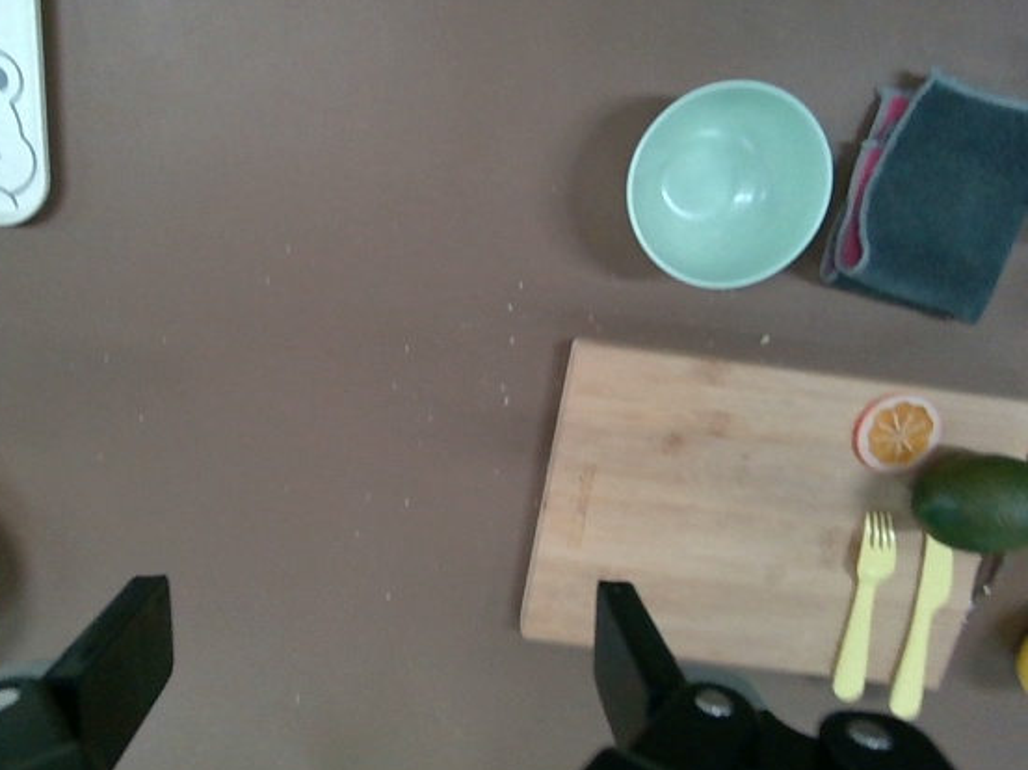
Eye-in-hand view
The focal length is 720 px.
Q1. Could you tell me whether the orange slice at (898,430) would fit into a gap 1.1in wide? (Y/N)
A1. N

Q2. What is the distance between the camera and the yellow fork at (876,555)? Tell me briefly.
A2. About 20.0in.

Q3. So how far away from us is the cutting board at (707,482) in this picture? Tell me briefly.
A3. 20.0in, roughly.

